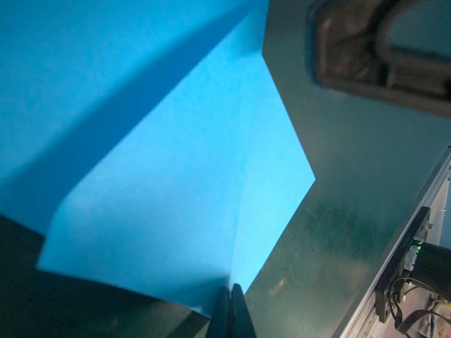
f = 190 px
How far am I from the blue paper at <149, 167>, measured at the fingertips in inches? Round it. Leave out the unit. 3
